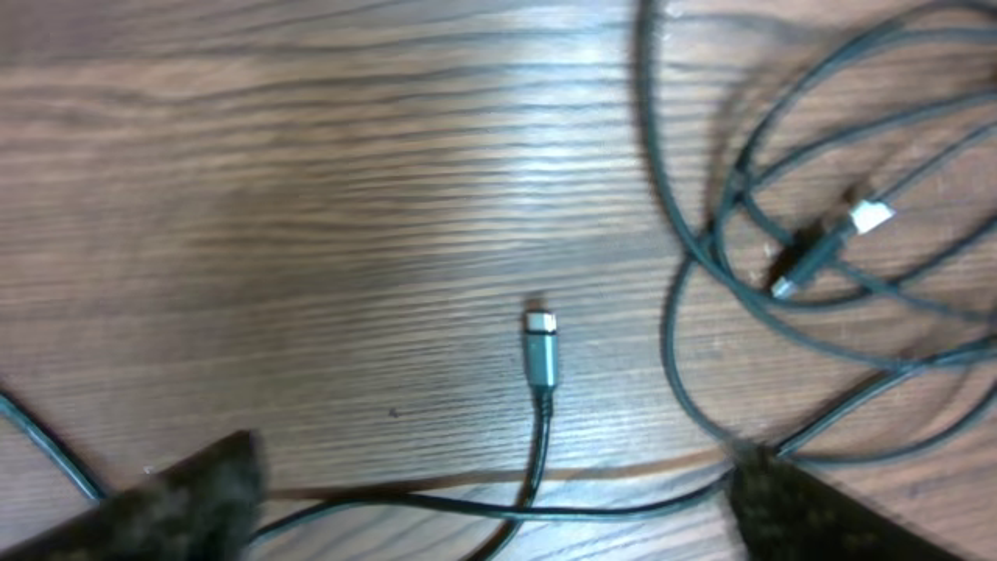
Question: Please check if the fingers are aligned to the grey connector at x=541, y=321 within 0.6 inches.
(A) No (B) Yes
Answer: A

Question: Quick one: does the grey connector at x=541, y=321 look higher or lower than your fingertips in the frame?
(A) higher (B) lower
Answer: A

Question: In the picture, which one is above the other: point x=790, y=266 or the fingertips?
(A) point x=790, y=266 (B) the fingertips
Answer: A

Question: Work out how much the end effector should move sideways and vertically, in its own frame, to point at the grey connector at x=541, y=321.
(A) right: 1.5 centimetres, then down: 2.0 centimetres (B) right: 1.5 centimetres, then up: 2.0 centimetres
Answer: A

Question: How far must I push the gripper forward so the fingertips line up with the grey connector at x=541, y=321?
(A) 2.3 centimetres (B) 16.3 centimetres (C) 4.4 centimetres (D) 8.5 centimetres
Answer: D

